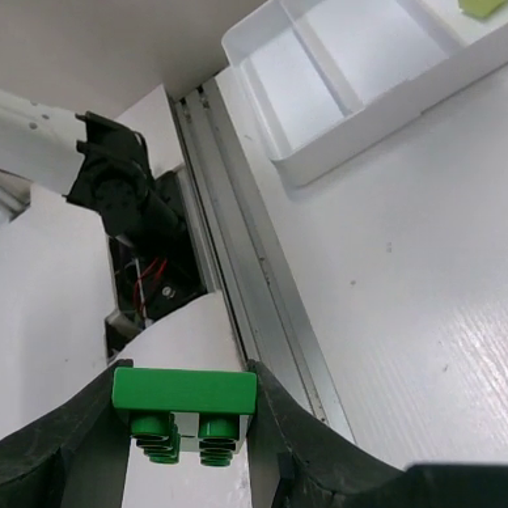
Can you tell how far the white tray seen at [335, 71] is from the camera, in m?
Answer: 0.544 m
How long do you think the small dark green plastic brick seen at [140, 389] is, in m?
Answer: 0.032 m
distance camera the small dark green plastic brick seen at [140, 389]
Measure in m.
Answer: 0.113 m
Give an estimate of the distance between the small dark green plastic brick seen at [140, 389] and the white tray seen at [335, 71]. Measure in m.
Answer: 0.530 m
